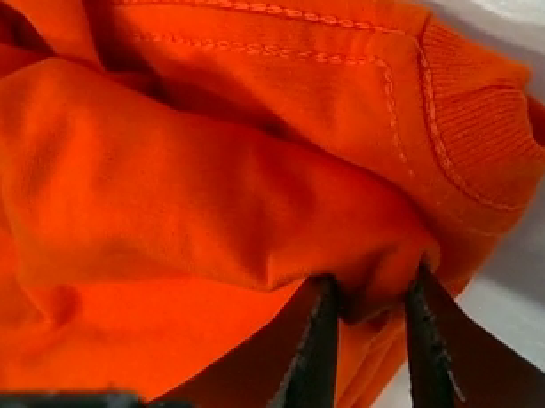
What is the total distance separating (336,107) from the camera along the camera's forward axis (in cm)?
13.1

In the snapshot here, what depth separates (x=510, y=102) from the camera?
115 mm

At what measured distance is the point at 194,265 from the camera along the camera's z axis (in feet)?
0.479

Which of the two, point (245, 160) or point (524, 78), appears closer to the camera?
point (524, 78)

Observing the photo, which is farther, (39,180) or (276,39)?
(39,180)

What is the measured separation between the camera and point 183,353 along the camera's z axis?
0.192 metres

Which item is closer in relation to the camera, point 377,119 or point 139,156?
point 377,119

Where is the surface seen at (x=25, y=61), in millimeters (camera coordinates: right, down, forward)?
(-53, -31, 161)

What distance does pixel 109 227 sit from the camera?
0.149 meters

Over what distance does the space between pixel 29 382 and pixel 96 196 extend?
108 mm

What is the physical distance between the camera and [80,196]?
0.151m

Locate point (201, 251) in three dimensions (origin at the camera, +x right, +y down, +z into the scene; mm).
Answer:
(-14, 9, 142)

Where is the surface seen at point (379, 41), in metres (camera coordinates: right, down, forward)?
(0.019, -0.029, 0.124)

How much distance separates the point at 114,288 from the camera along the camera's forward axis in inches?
7.82

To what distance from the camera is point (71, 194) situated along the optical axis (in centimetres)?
15.2

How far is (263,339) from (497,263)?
0.067 meters

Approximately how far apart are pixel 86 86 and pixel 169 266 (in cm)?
4.3

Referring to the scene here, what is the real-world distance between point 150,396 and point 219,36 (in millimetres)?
107

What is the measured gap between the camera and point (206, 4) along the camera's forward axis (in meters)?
0.141

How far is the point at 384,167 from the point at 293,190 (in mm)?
20

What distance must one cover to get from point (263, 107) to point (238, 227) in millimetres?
25
